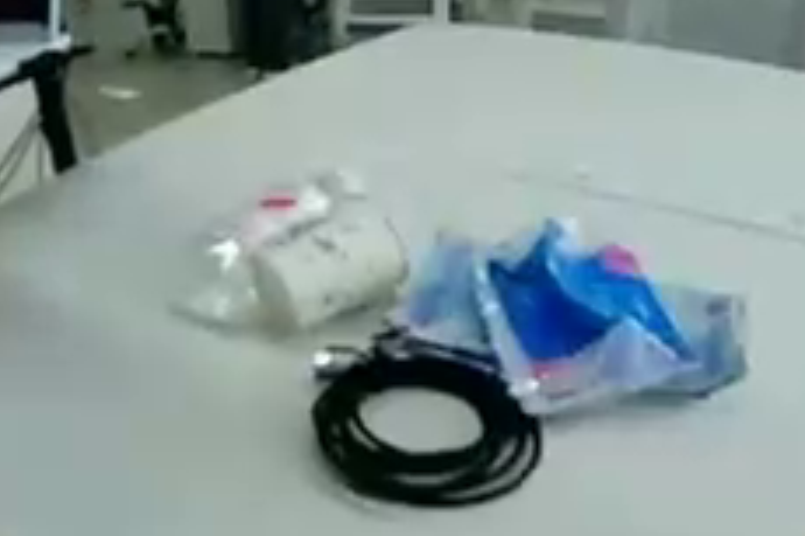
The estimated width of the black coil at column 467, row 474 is 11.5 cm.
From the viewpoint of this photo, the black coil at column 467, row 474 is 34.2 cm away.
